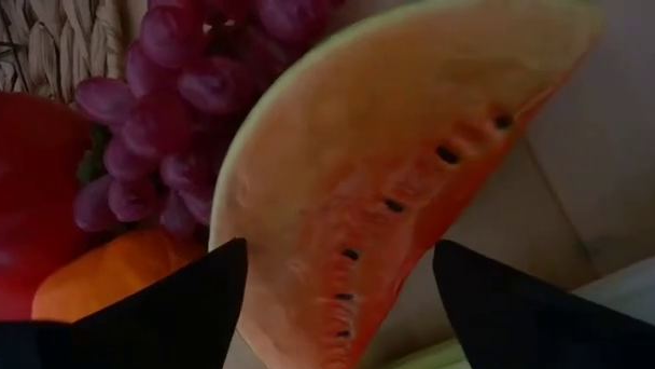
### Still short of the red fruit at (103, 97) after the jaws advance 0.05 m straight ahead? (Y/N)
N

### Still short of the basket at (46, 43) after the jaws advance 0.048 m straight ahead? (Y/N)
Y

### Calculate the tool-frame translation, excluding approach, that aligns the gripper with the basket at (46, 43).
It's 5.9 in left and 2.7 in up in the gripper's frame.

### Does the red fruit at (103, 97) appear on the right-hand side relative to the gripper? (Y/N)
N

